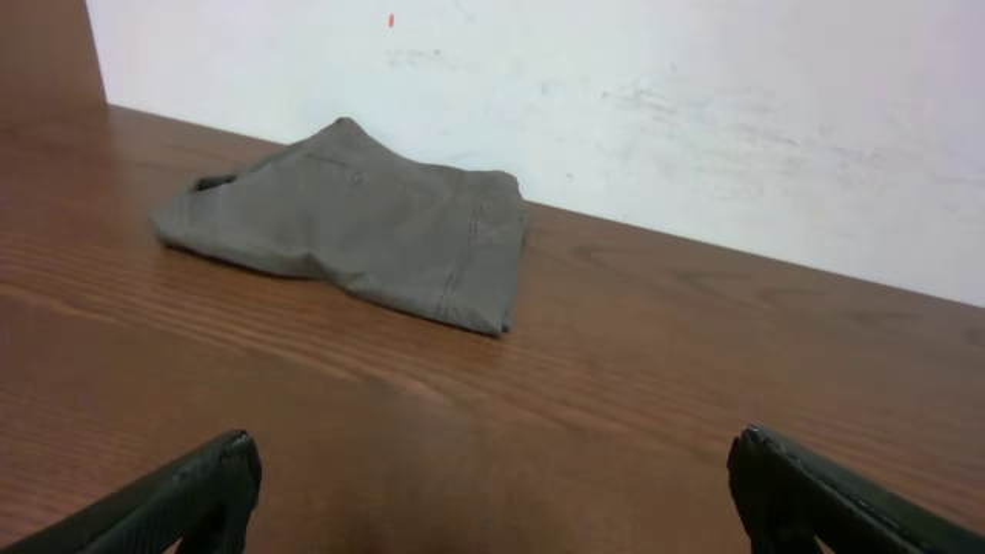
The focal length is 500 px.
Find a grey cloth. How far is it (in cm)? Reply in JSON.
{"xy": [343, 214], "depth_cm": 42.9}
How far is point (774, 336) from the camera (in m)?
0.466
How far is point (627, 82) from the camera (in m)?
0.526
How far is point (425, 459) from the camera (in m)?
0.283
